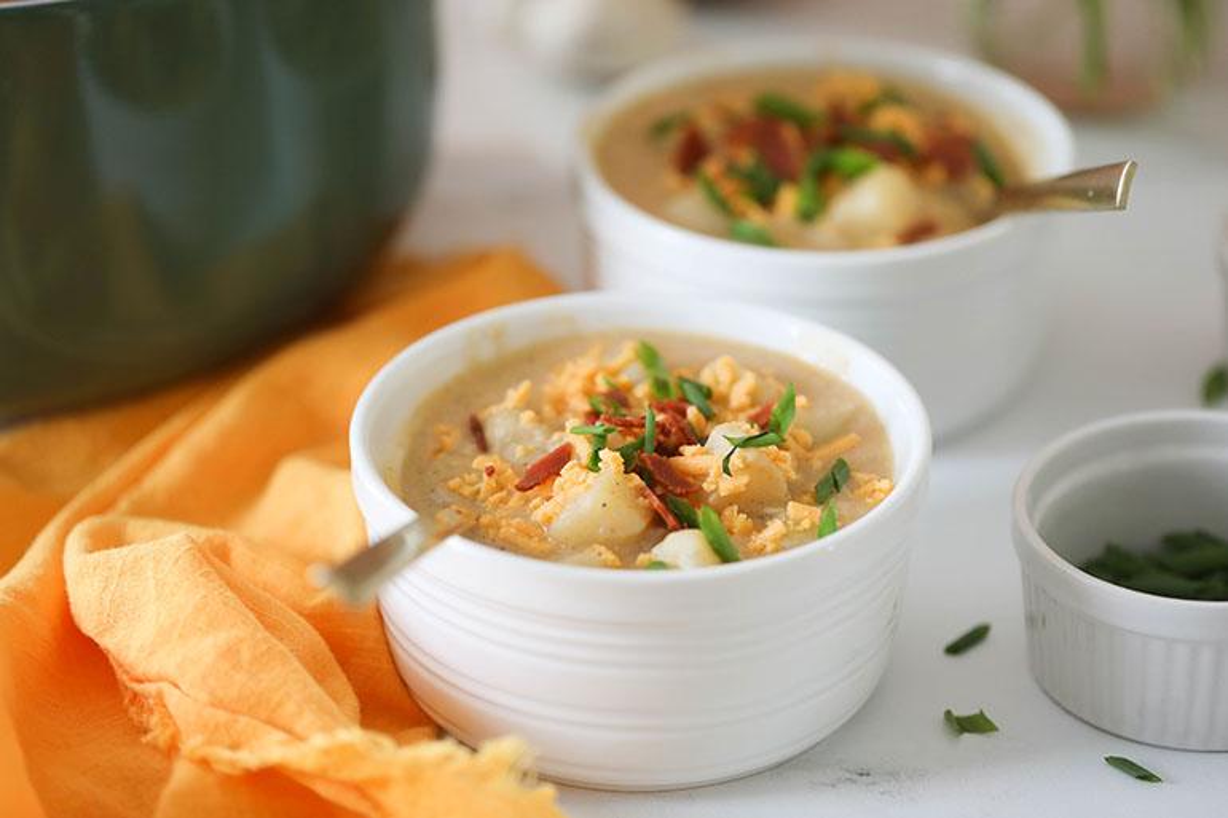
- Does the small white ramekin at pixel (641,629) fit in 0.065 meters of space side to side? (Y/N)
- N
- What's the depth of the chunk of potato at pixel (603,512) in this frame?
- 0.524 meters
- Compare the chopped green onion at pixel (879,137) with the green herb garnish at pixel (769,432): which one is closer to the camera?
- The green herb garnish
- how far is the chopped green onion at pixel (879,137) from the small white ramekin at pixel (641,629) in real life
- 0.232 meters
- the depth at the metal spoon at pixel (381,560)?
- 0.494 meters
